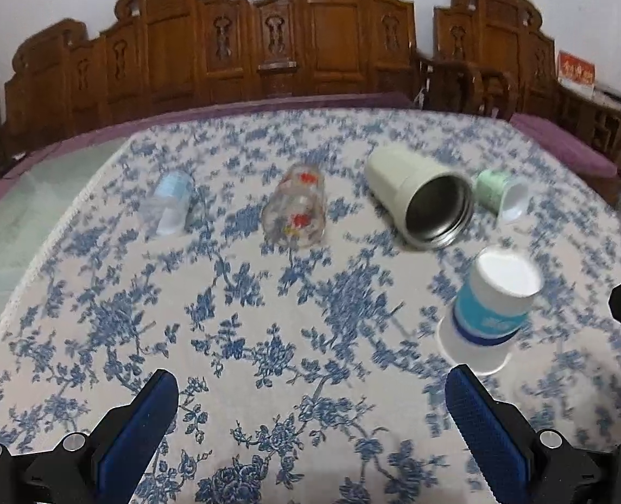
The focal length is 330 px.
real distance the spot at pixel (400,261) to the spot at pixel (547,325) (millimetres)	170
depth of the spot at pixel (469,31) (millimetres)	1167
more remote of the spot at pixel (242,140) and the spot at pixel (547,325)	spot at pixel (242,140)
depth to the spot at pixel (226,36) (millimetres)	1172
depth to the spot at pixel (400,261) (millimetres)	338
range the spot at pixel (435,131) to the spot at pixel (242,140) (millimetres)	407
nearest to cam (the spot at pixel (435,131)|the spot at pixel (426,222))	spot at pixel (426,222)
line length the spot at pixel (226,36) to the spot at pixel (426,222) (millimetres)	1299
